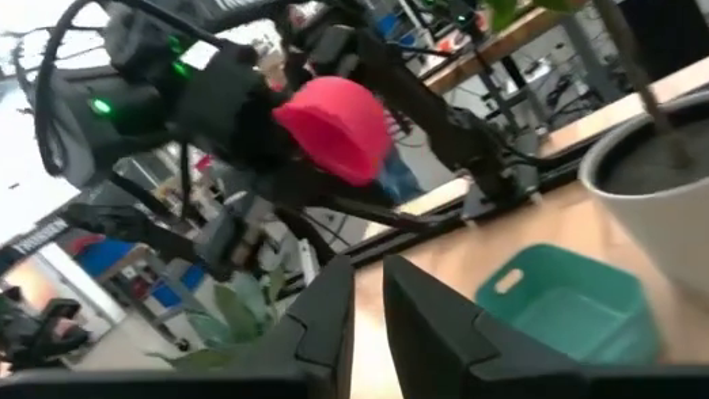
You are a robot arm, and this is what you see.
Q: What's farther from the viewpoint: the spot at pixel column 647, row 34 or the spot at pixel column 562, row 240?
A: the spot at pixel column 647, row 34
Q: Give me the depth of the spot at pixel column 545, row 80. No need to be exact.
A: around 126 inches
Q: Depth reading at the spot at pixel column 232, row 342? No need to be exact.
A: around 20 inches
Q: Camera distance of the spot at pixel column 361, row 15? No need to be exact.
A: around 22 inches
